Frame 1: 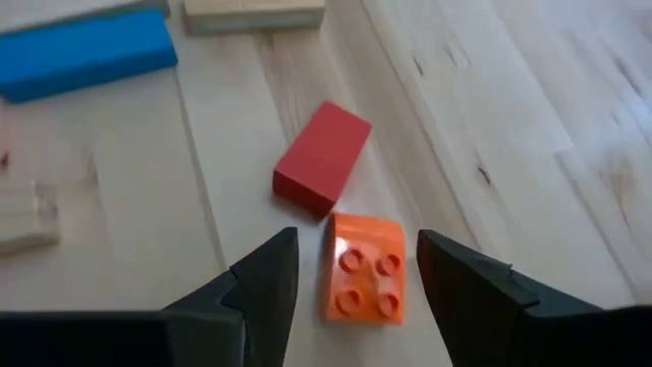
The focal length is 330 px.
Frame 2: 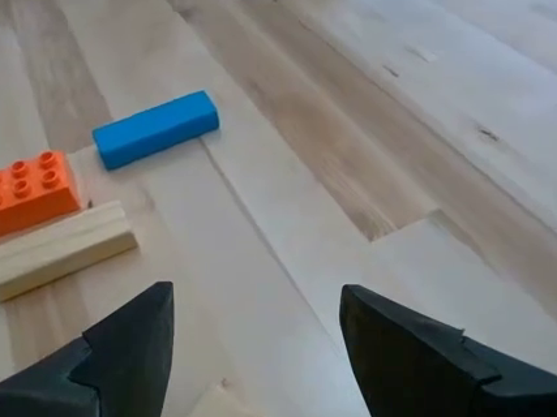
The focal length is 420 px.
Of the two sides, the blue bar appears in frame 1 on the left.
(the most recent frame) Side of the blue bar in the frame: left.
